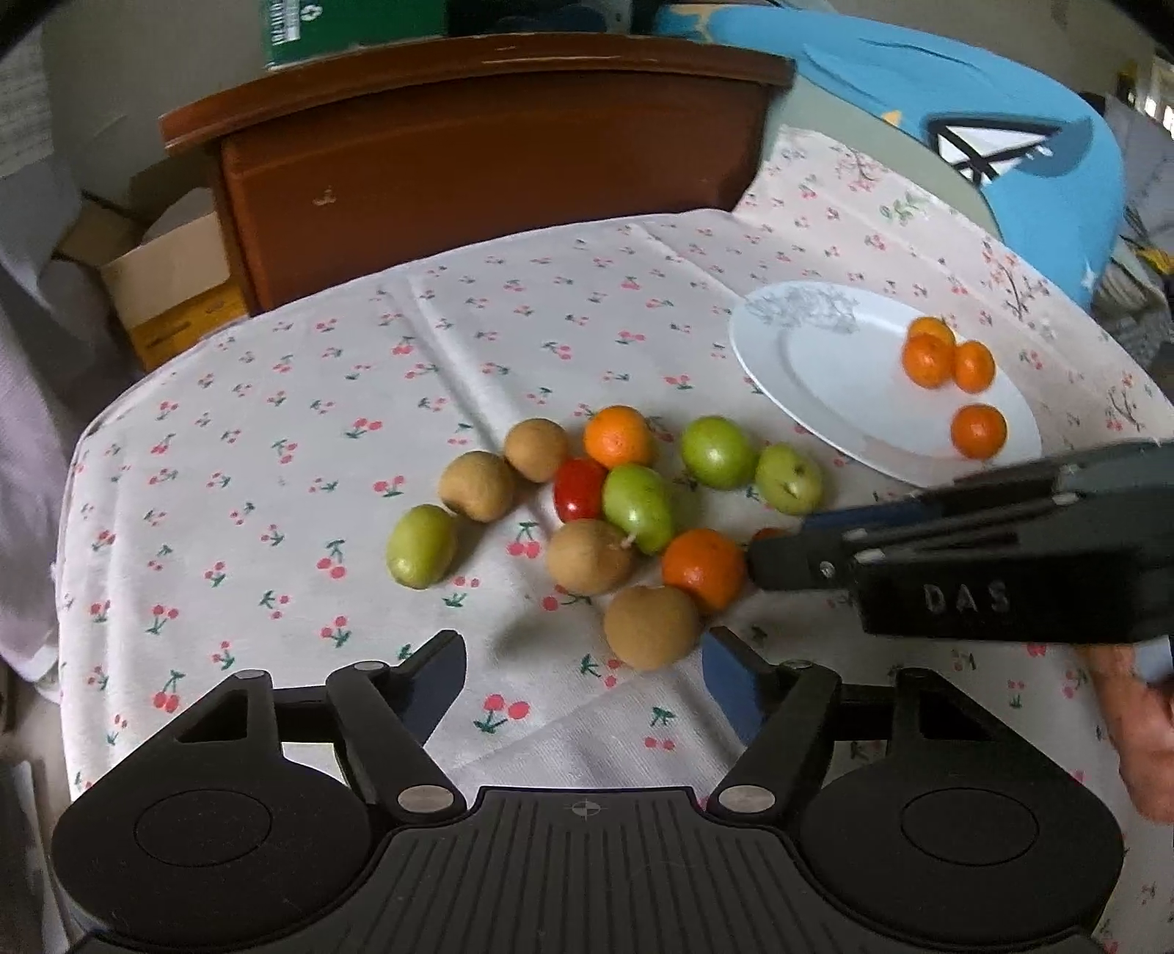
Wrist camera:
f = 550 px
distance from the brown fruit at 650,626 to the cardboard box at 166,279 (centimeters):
50.2
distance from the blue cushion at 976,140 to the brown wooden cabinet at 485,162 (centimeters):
36.4
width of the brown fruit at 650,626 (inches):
1.2
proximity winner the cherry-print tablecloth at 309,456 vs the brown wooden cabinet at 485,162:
cherry-print tablecloth
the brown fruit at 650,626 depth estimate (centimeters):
16.5
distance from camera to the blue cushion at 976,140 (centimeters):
25.1
